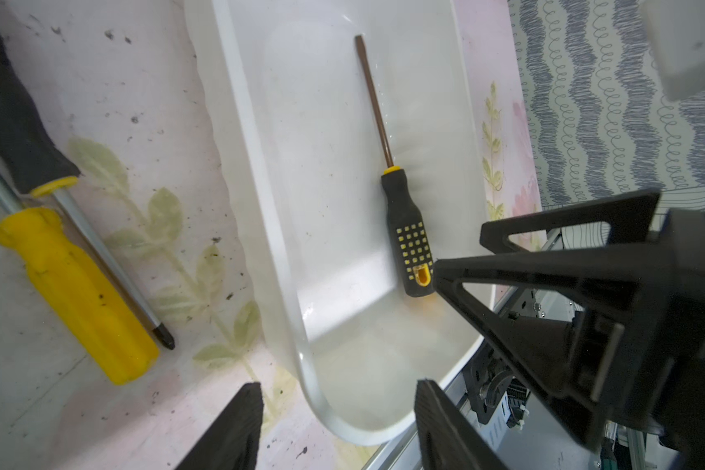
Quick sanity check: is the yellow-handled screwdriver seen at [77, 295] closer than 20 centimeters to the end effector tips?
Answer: Yes.
